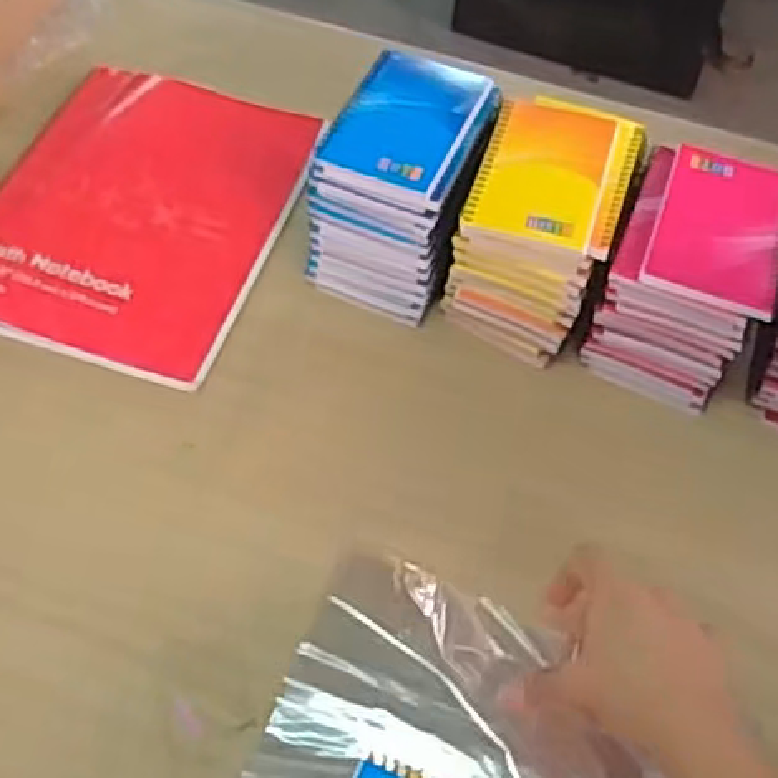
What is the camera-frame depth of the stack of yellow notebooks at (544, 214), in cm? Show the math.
Edges: (589, 107), (499, 347)
Physical span parallel to the image plane ≈ 17.9 cm
Span in pixels = √((589 - 499)² + (347 - 107)²) = 256 px
Focal length ≈ 1050 px
Depth = focal length · physical span / span in pixels = 1050 · 17.9 / 256 = 73.4 cm
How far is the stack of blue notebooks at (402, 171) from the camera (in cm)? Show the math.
Edges: (426, 57), (349, 301)
Physical span parallel to the image plane ≈ 18.3 cm
Span in pixels = √((426 - 349)² + (301 - 57)²) = 256 px
Depth = focal length · physical span / span in pixels = 1050 · 18.3 / 256 = 75.1 cm
